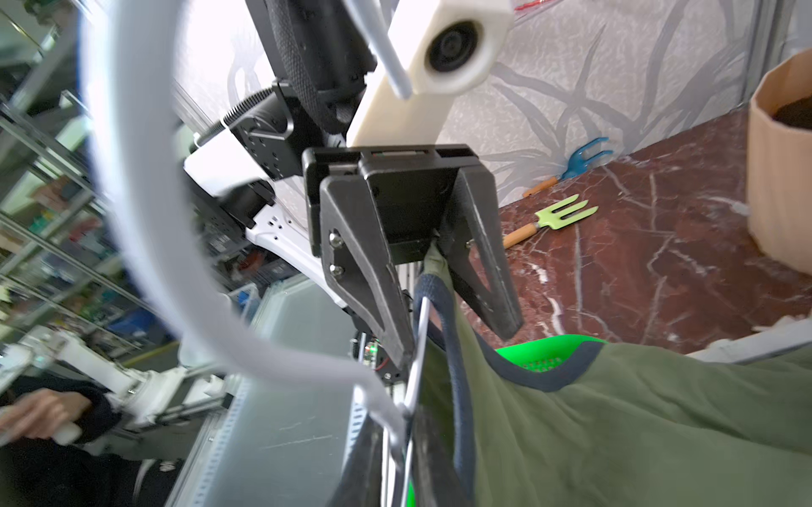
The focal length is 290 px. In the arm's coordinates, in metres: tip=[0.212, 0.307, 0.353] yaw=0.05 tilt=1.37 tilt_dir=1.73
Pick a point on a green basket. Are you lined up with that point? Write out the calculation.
Green basket: pixel (539, 354)
Going straight down, the gripper lands at: (398, 418)
Gap right in the image ~ 0.050 m
Gap up in the image ~ 0.147 m
Image right, in the arm's axes = (cos(yaw), sin(yaw)) = (cos(0.05), sin(0.05)) = (0.999, 0.050)
Image up, in the arm's axes = (-sin(yaw), cos(yaw)) = (-0.050, 0.999)
Move = gap right * image right + gap up * image up = 0.050 * (0.999, 0.050) + 0.147 * (-0.050, 0.999) = (0.043, 0.149) m
Goal = tip + move = (0.212, 0.307) + (0.043, 0.149) = (0.255, 0.456) m
Distance to move = sqrt(0.043**2 + 0.149**2) = 0.155 m
Lined up (within 0.02 m)? 0.155 >= 0.02, so no
